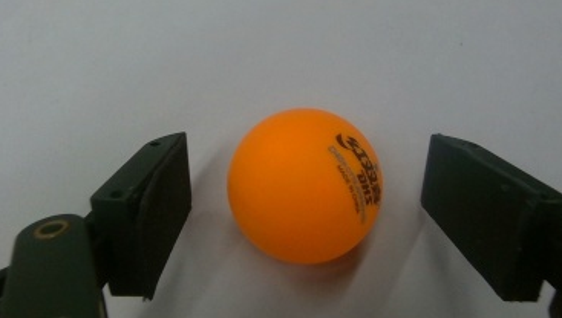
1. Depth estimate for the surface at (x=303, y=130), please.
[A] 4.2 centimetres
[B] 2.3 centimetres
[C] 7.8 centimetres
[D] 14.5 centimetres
C
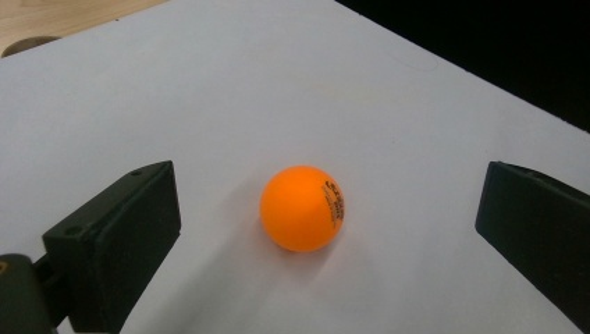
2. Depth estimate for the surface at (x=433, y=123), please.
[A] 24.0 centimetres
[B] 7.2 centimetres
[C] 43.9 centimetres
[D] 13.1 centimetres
A
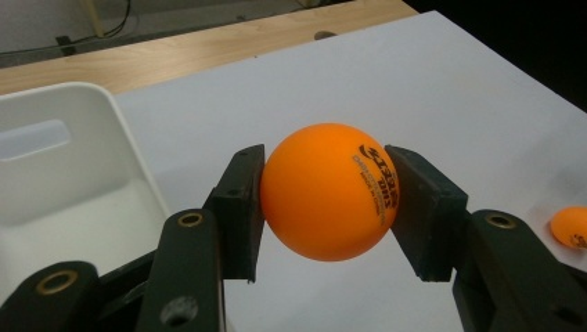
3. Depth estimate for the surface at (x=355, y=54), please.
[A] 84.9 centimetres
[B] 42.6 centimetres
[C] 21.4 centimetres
B
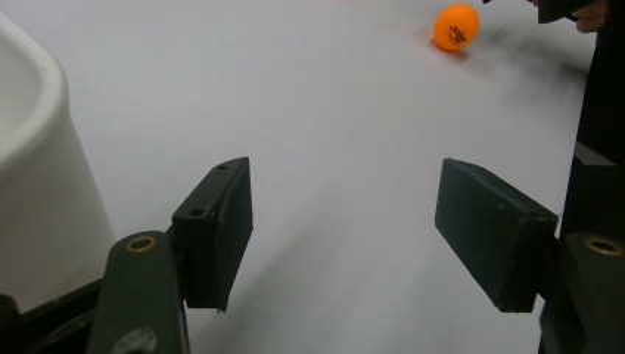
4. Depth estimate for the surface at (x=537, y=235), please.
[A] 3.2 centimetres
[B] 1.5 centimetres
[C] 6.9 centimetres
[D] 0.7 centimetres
C
